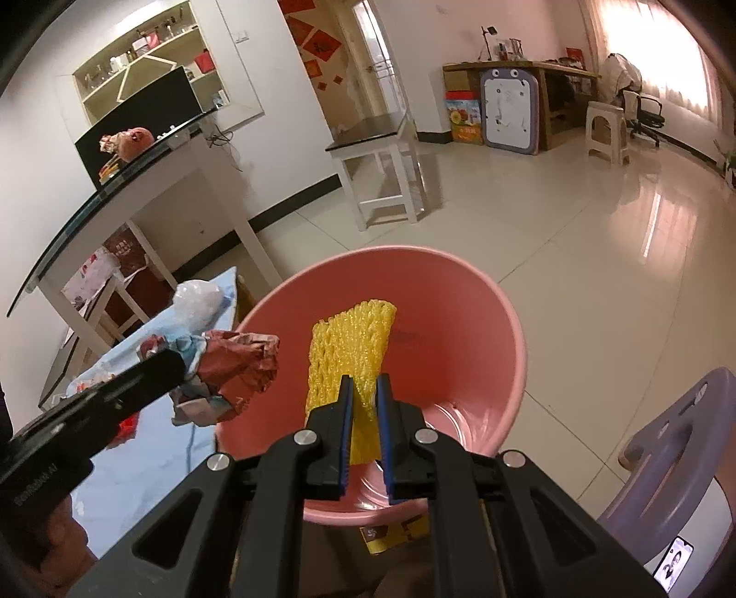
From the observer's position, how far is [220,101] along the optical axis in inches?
48.64

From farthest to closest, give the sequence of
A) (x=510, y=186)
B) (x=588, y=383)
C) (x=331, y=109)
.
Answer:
(x=331, y=109) → (x=510, y=186) → (x=588, y=383)

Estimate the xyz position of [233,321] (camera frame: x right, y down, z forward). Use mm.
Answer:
(-143, 10, 284)

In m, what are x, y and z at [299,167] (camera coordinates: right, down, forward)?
(-0.453, -0.978, 1.708)

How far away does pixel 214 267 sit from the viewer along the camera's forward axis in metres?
1.615

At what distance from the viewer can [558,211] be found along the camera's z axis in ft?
3.413

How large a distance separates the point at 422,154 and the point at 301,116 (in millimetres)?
1013

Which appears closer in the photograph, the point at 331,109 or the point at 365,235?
the point at 365,235

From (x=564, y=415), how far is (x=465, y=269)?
578 mm

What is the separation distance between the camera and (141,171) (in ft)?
1.437

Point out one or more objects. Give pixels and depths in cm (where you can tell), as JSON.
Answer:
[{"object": "yellow foam net sleeve", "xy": [352, 350]}, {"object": "pink bucket", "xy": [502, 331], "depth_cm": 17.0}]

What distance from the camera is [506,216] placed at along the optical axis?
1114mm

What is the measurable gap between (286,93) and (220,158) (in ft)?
1.963

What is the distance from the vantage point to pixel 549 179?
1268mm

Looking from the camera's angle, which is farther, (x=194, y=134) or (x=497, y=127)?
(x=497, y=127)

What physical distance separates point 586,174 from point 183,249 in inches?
105.07

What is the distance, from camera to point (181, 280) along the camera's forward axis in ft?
5.325

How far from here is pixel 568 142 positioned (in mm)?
1647
